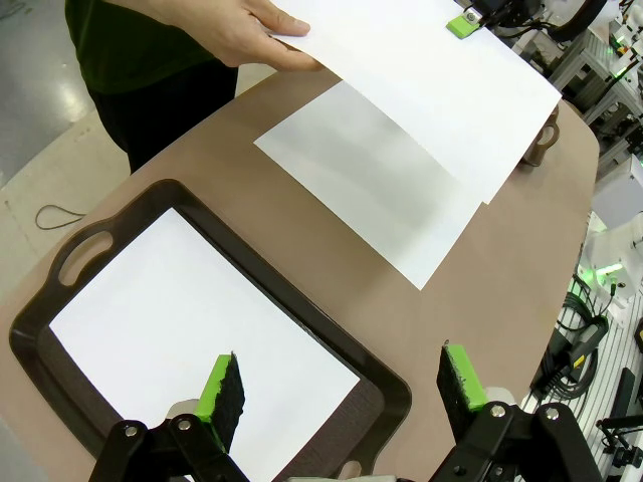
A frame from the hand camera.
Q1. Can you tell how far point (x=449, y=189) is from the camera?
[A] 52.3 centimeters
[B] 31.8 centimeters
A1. A

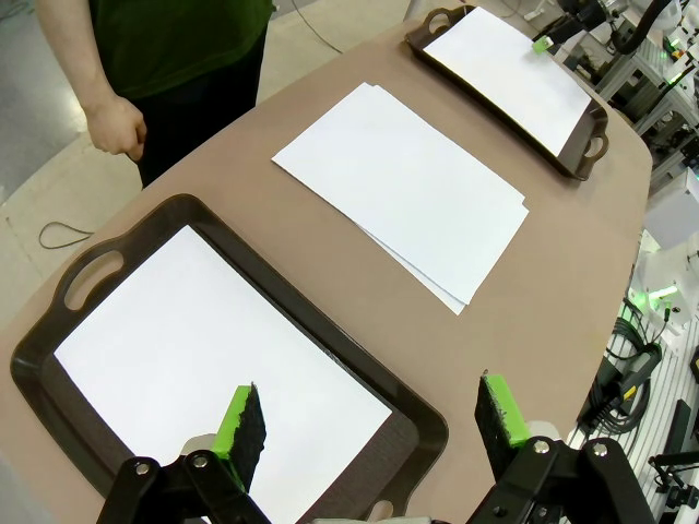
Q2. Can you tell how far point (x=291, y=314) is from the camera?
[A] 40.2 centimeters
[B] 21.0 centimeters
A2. A

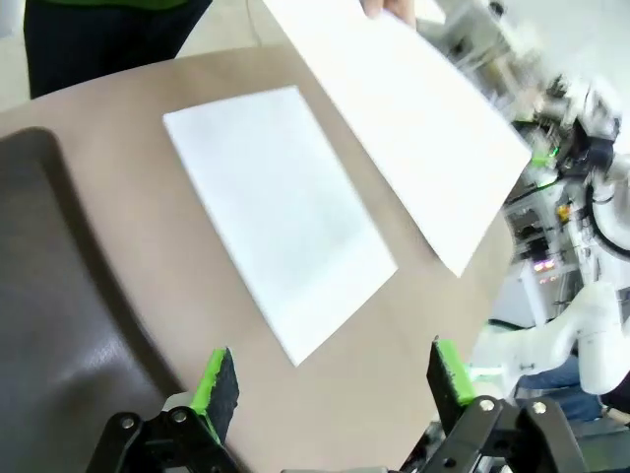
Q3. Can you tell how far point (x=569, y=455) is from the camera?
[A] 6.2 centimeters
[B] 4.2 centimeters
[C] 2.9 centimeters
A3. A

